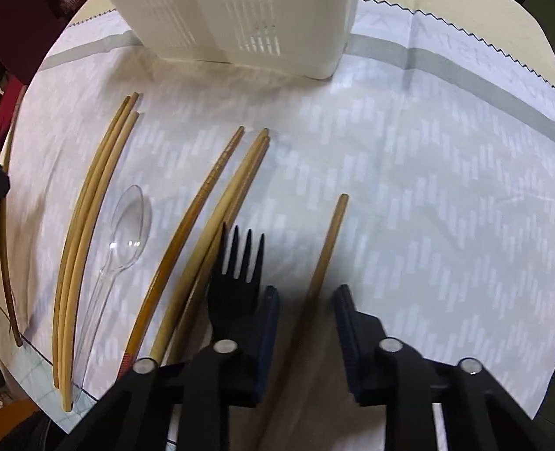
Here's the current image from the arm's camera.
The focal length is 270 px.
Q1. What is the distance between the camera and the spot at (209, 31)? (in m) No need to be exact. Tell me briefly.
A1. The camera is 0.12 m from the spot at (209, 31).

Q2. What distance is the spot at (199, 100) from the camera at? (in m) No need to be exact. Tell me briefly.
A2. I'd say 0.15 m.

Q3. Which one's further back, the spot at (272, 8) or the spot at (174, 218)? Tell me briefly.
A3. The spot at (174, 218) is the farther one.

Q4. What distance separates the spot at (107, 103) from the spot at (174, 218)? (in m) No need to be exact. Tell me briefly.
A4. Looks like 0.12 m.

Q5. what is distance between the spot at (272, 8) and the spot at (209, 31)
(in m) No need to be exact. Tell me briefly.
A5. Looks like 0.04 m.

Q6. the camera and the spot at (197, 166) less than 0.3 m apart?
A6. yes

